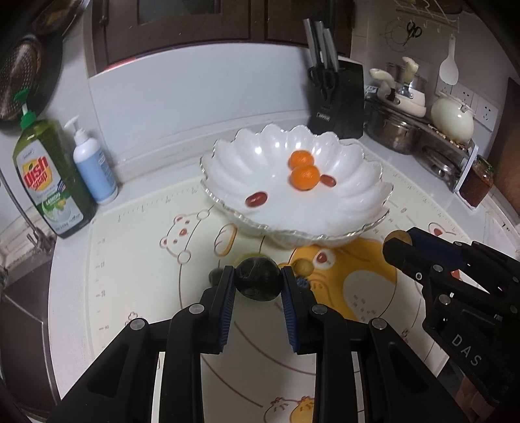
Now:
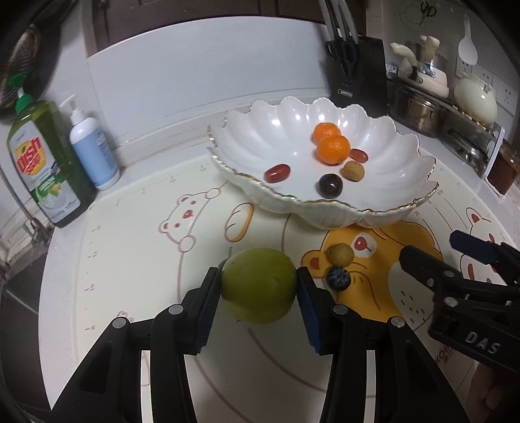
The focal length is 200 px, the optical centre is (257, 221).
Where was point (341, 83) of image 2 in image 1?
[320, 107]
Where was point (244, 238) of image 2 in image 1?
[229, 253]
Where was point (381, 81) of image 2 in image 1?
[358, 105]
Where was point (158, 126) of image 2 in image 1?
[153, 147]
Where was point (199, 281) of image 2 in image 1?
[196, 288]
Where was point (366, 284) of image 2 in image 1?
[324, 290]
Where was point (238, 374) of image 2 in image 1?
[227, 355]
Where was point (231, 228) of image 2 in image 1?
[219, 244]
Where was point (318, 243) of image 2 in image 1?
[287, 257]
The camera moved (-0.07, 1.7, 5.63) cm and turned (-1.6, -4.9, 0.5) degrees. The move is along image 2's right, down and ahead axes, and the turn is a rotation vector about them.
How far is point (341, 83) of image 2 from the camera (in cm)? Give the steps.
Match in image 1: (320, 107)
Lens distortion: too large to triangulate
Depth ≈ 35.8 cm
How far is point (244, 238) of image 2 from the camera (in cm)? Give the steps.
Match in image 1: (229, 253)
Lens distortion: small
Without the rotation = (229, 253) rotated by (1.6, 4.9, -0.5) degrees = (247, 247)
Parallax in y = 247 - 238 = 9 px, too small to triangulate
Depth ≈ 19.8 cm
